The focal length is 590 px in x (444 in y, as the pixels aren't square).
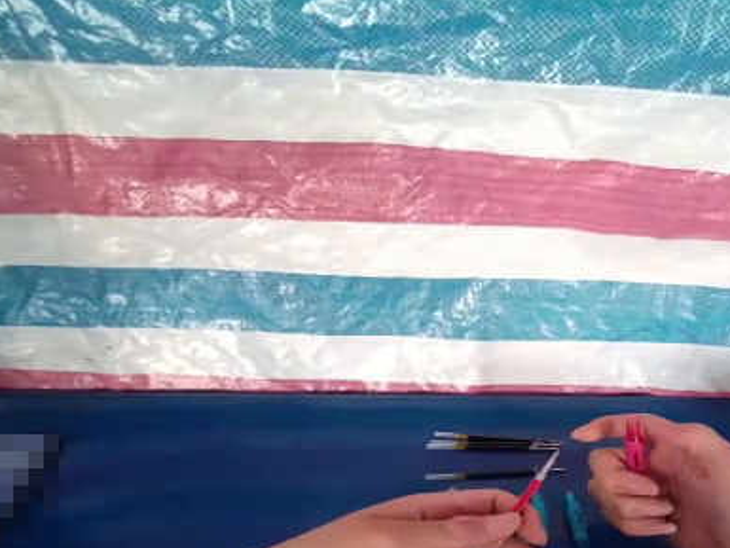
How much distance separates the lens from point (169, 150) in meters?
0.510

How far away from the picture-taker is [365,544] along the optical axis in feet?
0.900

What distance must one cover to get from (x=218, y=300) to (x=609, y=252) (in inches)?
13.33

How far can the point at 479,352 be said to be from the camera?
52.9cm

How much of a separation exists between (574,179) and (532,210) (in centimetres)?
4.5

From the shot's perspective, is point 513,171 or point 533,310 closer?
point 513,171

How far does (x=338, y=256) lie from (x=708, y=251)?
296mm

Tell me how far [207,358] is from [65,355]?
0.130 metres

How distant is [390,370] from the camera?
21.74 inches

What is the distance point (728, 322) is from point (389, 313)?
0.297 m

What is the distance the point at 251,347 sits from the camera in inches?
22.86

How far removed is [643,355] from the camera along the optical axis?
49.9cm

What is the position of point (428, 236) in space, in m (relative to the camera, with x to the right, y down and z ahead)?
(0.053, -0.038, 0.499)

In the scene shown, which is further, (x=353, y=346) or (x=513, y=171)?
(x=353, y=346)

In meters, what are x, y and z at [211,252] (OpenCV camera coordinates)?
(-0.119, -0.018, 0.549)

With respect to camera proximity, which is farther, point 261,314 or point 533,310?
point 261,314

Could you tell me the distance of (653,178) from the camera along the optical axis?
16.06 inches

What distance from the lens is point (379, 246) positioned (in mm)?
514

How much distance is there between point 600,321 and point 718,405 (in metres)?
0.165

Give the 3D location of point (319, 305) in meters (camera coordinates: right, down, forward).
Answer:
(-0.037, 0.038, 0.550)

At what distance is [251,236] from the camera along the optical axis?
536 millimetres

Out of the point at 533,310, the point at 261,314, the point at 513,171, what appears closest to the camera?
the point at 513,171

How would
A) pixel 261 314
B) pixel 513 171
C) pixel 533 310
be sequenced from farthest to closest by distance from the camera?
pixel 261 314
pixel 533 310
pixel 513 171
